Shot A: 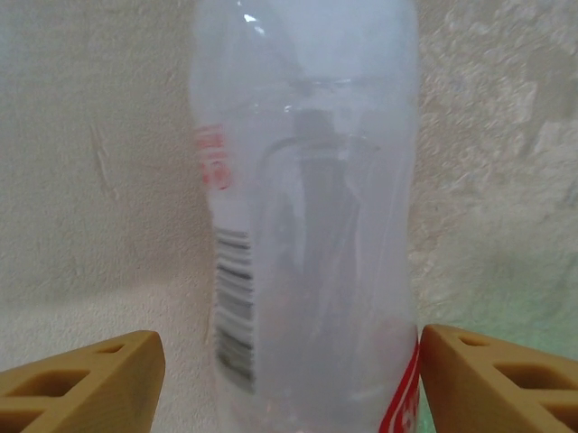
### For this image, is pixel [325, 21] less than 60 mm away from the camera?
no

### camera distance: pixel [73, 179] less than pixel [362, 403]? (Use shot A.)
no

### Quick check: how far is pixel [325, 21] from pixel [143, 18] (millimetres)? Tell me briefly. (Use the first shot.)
Roughly 61 mm in a straight line.

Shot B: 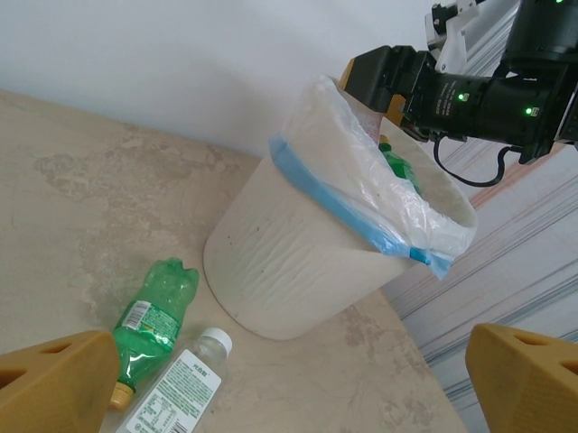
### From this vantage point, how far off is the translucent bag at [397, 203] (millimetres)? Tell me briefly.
I'd say 324 mm.

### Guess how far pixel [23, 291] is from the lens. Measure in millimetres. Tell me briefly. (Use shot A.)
Maybe 113 mm.

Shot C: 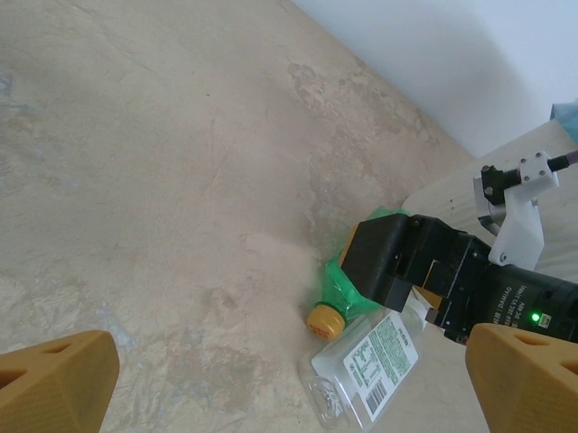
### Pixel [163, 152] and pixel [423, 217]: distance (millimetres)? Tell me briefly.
Estimated: 202 mm.

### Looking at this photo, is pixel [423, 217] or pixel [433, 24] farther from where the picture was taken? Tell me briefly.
Pixel [433, 24] is farther.

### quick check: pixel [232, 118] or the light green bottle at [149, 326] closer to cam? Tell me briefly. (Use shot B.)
The light green bottle at [149, 326] sits closer.

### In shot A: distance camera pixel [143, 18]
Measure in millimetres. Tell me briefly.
About 115 mm.

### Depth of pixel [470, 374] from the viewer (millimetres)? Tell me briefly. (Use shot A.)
I'd estimate 67 mm.

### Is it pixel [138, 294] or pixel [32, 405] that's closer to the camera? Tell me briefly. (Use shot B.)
Pixel [32, 405] is closer.

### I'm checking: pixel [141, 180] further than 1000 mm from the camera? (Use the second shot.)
no

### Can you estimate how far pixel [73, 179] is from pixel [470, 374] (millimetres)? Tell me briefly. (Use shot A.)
Straight line: 122 mm.

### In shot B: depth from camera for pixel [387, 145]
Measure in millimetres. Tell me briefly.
The camera is 448 mm from pixel [387, 145].

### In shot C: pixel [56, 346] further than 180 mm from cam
no

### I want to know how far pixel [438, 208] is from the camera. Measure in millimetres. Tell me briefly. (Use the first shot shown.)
Its depth is about 131 mm.

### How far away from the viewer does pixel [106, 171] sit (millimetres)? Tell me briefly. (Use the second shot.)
Maybe 522 mm.

